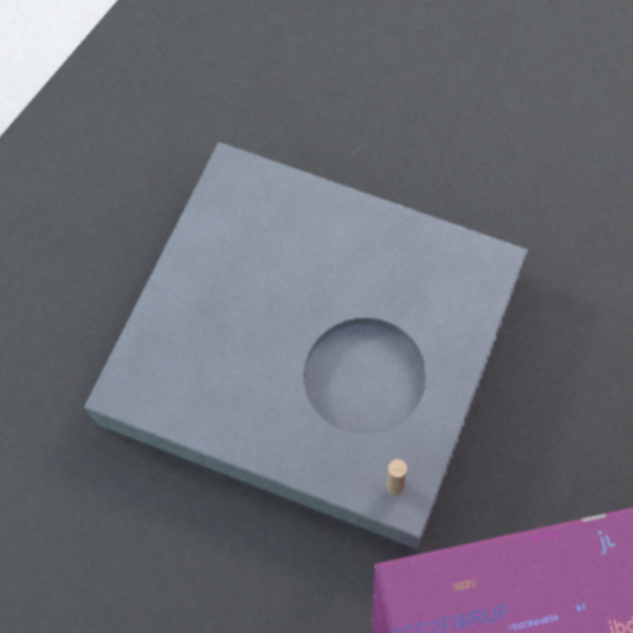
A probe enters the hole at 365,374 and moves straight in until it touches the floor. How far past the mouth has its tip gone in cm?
0.6 centimetres
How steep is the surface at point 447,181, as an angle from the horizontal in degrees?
0°
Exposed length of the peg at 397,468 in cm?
2.5 centimetres
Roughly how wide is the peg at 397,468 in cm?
0.5 centimetres
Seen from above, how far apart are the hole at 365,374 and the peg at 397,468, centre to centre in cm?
3.9 centimetres
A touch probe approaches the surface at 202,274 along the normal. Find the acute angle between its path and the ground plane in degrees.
90°
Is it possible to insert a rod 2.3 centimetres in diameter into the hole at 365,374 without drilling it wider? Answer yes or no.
yes
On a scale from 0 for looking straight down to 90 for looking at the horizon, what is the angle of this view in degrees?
22°
